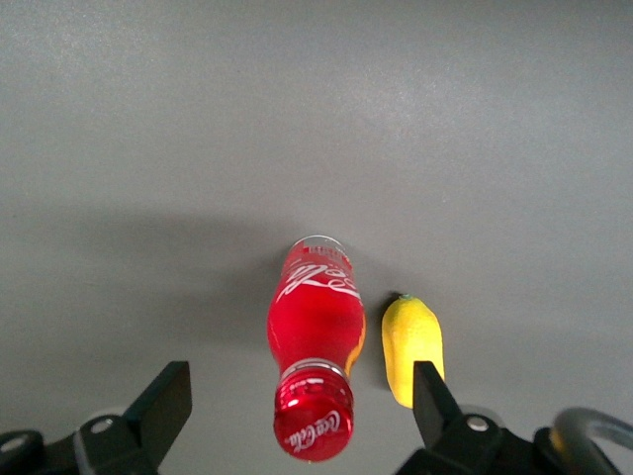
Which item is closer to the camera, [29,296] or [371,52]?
[371,52]

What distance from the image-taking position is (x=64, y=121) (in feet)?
0.884

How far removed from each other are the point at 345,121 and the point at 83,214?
0.207 meters

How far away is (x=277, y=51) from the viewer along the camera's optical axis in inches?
10.33

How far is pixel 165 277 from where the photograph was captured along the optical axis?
0.972ft

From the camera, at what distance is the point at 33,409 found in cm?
32.0

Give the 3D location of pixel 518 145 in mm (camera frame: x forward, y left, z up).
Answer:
(279, -145, 68)

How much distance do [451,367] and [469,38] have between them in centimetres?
25.3

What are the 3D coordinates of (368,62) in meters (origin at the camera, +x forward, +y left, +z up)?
(0.265, -0.033, 0.122)

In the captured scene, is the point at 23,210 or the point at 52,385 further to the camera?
the point at 52,385

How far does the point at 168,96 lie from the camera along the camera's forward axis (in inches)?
10.52

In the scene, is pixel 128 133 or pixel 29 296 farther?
pixel 29 296

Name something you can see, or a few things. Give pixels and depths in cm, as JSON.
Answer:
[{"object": "coke bottle", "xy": [316, 321], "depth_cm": 16.0}]

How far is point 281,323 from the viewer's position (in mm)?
168

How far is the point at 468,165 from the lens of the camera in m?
0.281

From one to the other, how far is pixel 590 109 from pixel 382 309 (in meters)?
0.213

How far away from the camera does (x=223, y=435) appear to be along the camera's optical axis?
1.077 ft

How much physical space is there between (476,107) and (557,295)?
16.4 cm
